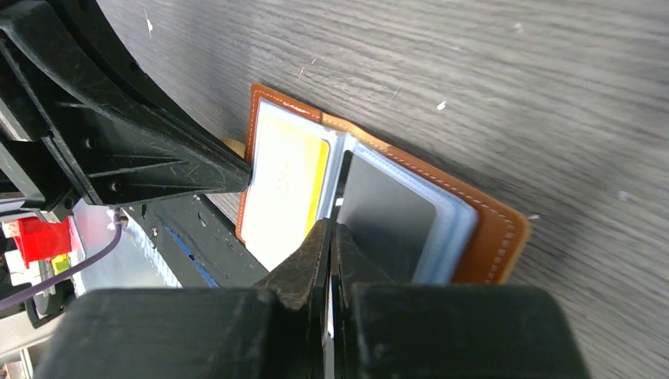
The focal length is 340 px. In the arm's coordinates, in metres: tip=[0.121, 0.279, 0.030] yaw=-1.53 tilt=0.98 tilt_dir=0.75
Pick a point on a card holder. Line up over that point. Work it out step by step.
Card holder: at (500, 233)
Spot straight below the gripper: (355, 221)
Error right in the picture ≈ 0.067 m
Error up in the picture ≈ 0.011 m (measured in the arm's xy plane; from this camera angle, the point appears below the landing spot)
Picture right, in the arm's axes = (cos(yaw), sin(yaw)) = (cos(-1.53), sin(-1.53)) = (0.041, -0.999)
Picture up, in the arm's axes = (-sin(yaw), cos(yaw)) = (0.999, 0.041)
Move = error right × picture right + error up × picture up = 0.067 × (0.041, -0.999) + 0.011 × (0.999, 0.041) = (0.014, -0.066) m
New position = tip + move = (0.121, 0.279) + (0.014, -0.066) = (0.135, 0.213) m
Distance to move = √(0.014² + (-0.066)²) = 0.067 m
Lined up to begin with (within 0.02 m)? 0.067 ≥ 0.02, so no
